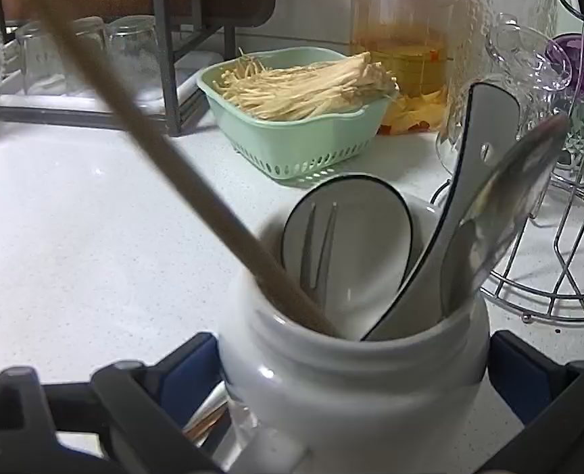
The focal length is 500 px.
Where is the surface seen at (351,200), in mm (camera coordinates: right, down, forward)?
(16, -10, 137)

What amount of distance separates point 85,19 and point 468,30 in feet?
1.290

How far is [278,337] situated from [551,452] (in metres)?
0.065

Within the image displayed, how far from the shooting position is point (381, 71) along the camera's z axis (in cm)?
35.1

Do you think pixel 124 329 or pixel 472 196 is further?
pixel 124 329

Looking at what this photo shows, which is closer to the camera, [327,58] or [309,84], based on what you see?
[309,84]

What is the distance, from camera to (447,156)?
0.417 metres

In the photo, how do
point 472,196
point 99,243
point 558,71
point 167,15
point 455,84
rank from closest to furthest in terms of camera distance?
point 472,196
point 558,71
point 99,243
point 167,15
point 455,84

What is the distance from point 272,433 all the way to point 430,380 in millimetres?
41

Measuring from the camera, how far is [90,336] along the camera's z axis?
0.271 meters

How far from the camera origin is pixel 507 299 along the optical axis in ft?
0.940

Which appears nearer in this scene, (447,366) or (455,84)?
(447,366)

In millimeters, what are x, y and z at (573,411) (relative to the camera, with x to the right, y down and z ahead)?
(45, 29, 69)

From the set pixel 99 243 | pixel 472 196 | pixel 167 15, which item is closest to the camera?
pixel 472 196

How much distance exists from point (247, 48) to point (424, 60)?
0.768 ft

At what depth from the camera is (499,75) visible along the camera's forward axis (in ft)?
0.976

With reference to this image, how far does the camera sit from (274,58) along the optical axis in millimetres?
440

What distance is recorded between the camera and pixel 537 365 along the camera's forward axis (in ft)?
0.320

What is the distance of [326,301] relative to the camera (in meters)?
0.143

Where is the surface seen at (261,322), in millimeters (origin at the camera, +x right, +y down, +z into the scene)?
(-7, 19, 114)

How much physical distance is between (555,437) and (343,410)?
0.178 feet

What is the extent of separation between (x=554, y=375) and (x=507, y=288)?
21.9cm

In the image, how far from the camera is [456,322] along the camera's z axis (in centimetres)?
10.8
